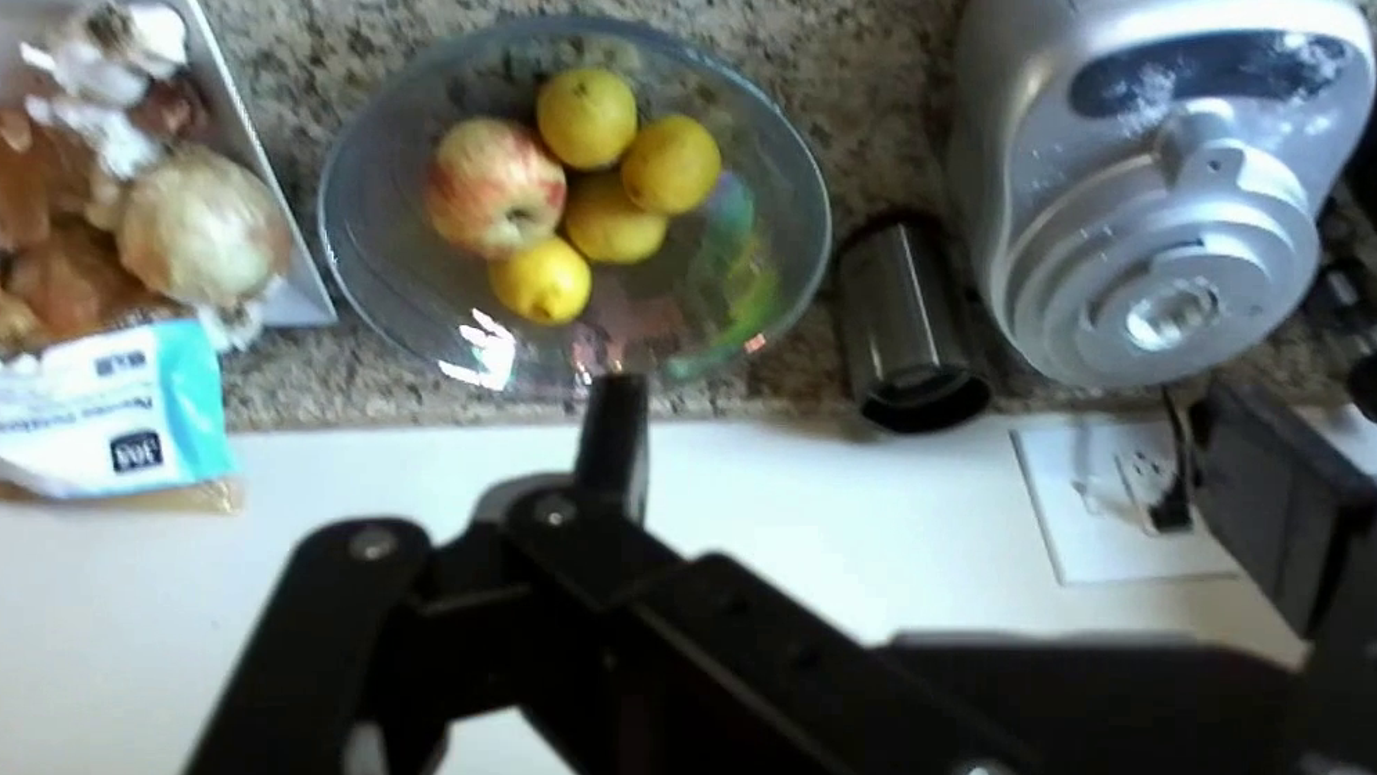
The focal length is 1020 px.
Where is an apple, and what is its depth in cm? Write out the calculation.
Position in the image: (496, 186)
Edge pixels: (430, 163), (561, 216)
Size in pixels = √((561 - 430)² + (216 - 163)²) = 141 px
Real size ≈ 8.3 cm
Depth = focal length × real size / size in pixels = 1020 × 8.3 / 141 = 60.0 cm
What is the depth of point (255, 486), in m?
0.702
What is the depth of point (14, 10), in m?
0.522
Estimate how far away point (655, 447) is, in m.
0.739
